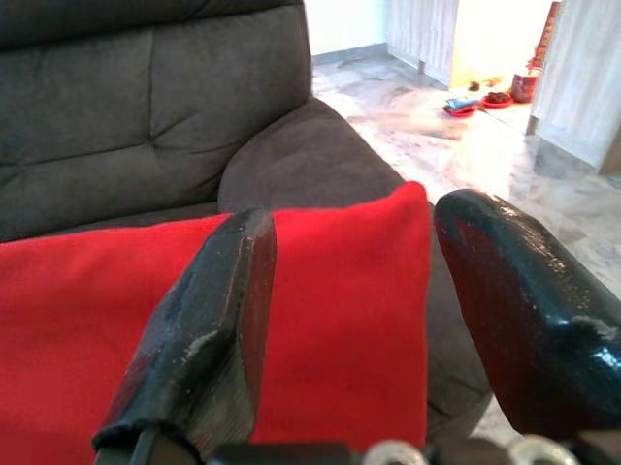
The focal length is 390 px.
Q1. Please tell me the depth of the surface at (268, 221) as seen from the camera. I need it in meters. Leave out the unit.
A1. 0.090

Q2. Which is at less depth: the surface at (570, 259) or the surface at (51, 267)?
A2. surface at (570, 259)

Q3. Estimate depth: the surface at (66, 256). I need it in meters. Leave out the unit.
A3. 0.151

